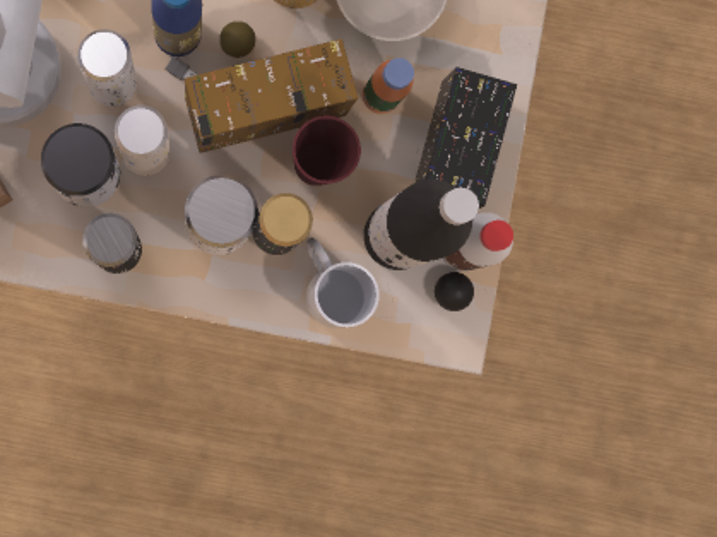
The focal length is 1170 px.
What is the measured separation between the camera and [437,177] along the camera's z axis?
1236 millimetres

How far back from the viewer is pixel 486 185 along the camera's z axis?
4.079 feet

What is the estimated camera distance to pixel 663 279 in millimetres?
2312

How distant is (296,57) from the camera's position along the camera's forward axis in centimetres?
119.5

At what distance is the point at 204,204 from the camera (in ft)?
3.81

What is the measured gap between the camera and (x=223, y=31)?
1.25 meters

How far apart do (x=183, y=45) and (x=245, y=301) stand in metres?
0.28

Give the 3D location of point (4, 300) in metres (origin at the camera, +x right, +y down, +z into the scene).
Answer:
(-0.661, 0.060, 2.129)

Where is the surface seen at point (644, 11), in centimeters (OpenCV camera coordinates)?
(55.0, -50.0, 233.9)

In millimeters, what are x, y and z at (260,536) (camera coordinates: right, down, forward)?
(-182, 498, 2173)

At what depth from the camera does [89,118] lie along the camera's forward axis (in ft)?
4.13

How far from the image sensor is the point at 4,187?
122.3 centimetres

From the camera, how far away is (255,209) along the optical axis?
1.17m
